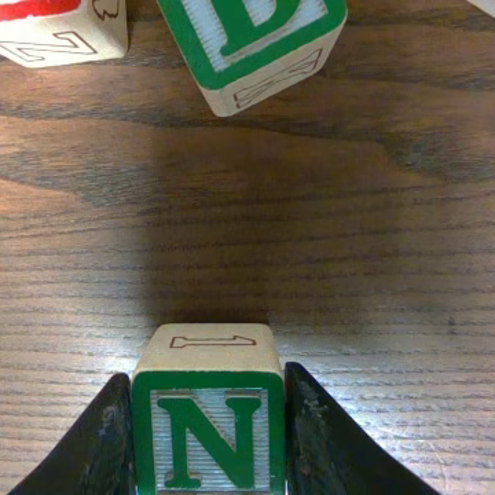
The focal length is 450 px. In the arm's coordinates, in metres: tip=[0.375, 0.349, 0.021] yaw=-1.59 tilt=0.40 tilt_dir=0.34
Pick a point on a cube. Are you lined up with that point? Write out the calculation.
Cube: pixel (208, 377)
Where the gripper would land: (195, 409)
Offset right in the picture ≈ 0.004 m
Offset up in the picture ≈ 0.010 m
Picture right, in the arm's axes = (cos(yaw), sin(yaw)) = (cos(-1.59), sin(-1.59)) = (-0.019, -1.000)
Picture up, in the arm's axes = (-sin(yaw), cos(yaw)) = (1.000, -0.019)
Move = offset right × picture right + offset up × picture up = 0.004 × (-0.019, -1.000) + 0.010 × (1.000, -0.019) = (0.010, -0.004) m
Goal = tip + move = (0.375, 0.349) + (0.010, -0.004) = (0.385, 0.345) m
Length of the move = √(0.010² + (-0.004)²) = 0.011 m
Lined up (within 0.02 m)? 0.011 < 0.02, so yes
